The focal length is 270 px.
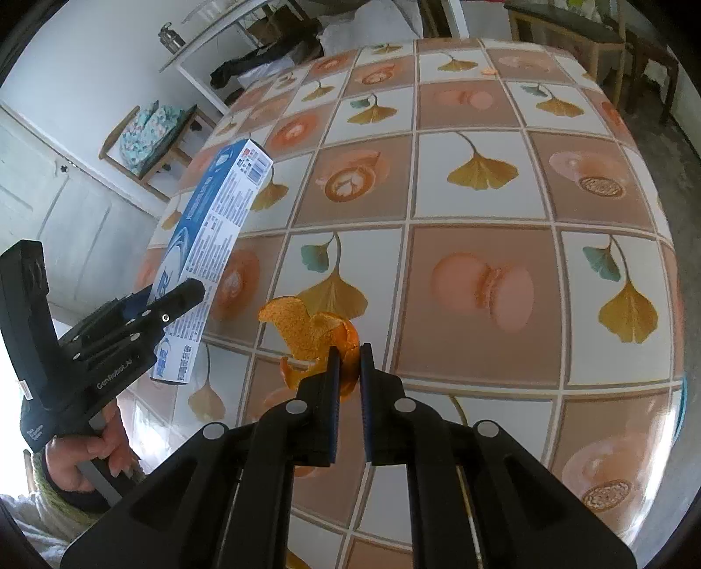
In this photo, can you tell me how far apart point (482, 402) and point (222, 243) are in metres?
0.202

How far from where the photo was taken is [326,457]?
0.206 feet

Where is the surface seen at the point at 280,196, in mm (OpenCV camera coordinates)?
(-62, -86, 236)

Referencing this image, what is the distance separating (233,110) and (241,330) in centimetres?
48.3

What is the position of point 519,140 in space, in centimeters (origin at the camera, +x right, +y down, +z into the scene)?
(13.6, -11.8, 15.6)

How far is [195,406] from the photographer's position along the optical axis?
0.623ft

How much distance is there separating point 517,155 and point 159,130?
1.510m

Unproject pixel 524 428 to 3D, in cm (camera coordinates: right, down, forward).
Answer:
(8.8, 6.9, 9.9)

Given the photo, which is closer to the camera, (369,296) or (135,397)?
(369,296)

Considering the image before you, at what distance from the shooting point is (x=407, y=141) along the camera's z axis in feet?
0.654

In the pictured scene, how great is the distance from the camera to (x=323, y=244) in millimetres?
192

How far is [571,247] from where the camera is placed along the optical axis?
118 mm

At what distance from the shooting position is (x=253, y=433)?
66 mm

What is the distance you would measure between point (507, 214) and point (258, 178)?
0.189 m

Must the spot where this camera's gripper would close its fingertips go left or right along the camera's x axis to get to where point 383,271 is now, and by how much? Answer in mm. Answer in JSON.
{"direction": "right", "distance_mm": 21}

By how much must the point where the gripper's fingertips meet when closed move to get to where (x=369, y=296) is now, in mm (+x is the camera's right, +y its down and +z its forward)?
(12, -33, 34)

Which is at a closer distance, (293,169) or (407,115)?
(407,115)

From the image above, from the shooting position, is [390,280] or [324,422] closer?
[324,422]

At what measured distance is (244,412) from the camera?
0.168 meters

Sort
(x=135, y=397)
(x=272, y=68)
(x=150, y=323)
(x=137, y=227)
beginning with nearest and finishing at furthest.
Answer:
(x=150, y=323) < (x=135, y=397) < (x=272, y=68) < (x=137, y=227)

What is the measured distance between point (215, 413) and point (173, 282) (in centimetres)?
10.6

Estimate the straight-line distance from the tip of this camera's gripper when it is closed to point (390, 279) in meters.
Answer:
0.059

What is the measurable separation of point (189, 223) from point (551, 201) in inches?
10.25

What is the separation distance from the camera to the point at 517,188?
0.145 meters

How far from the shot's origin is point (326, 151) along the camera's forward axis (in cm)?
23.5

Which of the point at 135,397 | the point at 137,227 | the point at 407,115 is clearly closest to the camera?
the point at 407,115

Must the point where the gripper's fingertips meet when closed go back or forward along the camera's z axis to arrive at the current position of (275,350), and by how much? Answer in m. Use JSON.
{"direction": "forward", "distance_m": 0.047}
